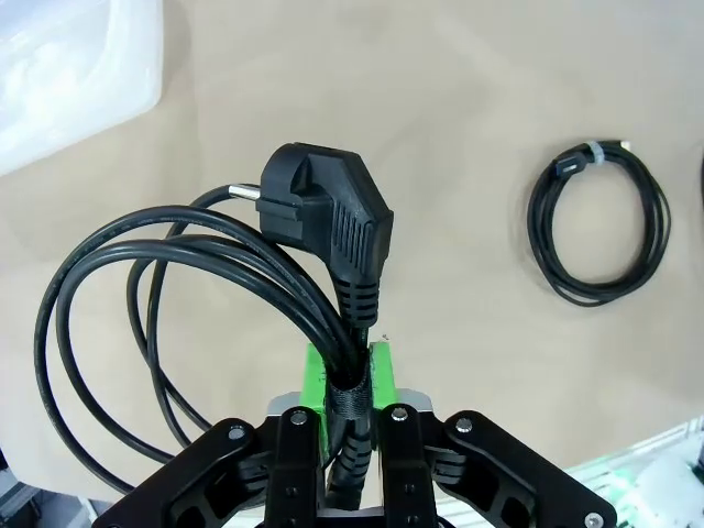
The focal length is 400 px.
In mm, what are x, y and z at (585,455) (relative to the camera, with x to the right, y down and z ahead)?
(252, 197, 342)

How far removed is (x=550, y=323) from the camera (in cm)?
32.3

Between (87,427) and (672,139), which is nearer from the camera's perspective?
(672,139)

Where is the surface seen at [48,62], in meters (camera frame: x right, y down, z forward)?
(-0.311, -0.216, 0.285)

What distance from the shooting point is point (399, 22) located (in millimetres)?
293

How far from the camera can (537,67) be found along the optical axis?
29.5cm

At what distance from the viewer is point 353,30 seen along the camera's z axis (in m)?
0.294

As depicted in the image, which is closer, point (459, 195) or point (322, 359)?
point (322, 359)

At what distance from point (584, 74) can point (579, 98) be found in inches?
1.11

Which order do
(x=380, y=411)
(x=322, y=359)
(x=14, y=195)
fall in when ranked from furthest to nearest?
1. (x=14, y=195)
2. (x=322, y=359)
3. (x=380, y=411)

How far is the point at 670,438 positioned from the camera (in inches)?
19.66

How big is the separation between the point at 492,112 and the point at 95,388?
45.6cm

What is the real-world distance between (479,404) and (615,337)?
0.501 ft

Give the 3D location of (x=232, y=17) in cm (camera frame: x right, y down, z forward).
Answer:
(-10.4, -22.5, 29.3)

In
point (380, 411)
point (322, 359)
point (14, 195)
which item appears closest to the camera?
point (380, 411)

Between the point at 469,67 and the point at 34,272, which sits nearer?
the point at 469,67

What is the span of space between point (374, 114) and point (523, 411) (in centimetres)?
29.5

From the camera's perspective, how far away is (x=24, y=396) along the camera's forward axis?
0.340m

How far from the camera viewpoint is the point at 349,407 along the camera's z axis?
5.47 inches

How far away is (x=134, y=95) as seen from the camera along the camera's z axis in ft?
0.981

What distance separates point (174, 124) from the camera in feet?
1.001

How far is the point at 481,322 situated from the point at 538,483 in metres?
0.254

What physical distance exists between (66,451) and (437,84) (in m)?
0.545
